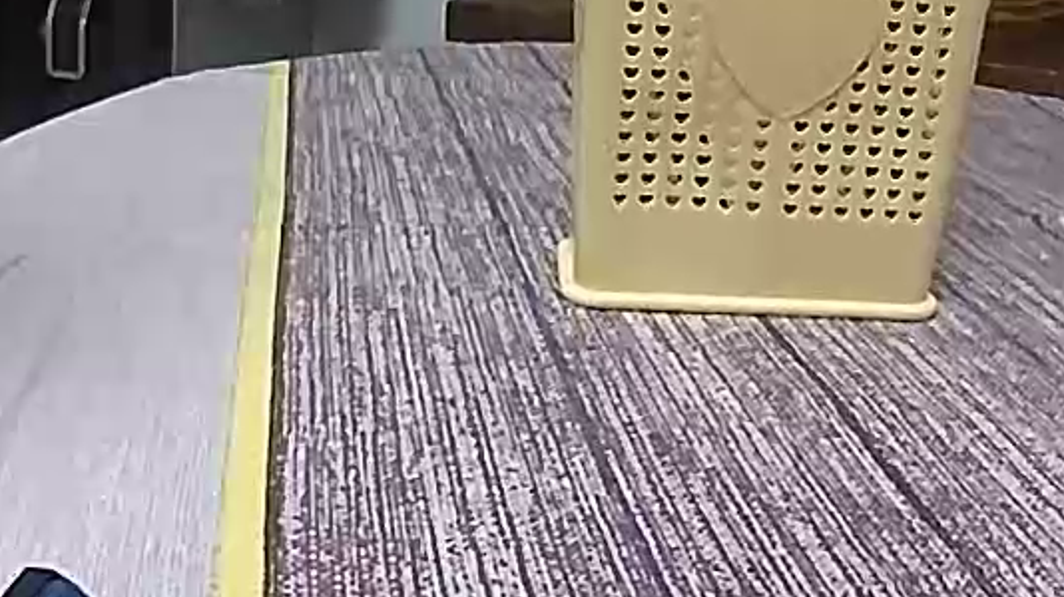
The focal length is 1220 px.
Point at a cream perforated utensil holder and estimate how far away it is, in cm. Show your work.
Position in the image: (782, 14)
Edge pixels: (575, 70), (969, 91)
Size in pixels = √((969 - 575)² + (91 - 70)²) = 395 px
True size ≈ 13.2 cm
Depth = focal length · true size / size in pixels = 1220 · 13.2 / 395 = 40.8 cm
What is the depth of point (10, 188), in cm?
47.8
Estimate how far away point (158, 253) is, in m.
0.427
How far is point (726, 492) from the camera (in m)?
0.303
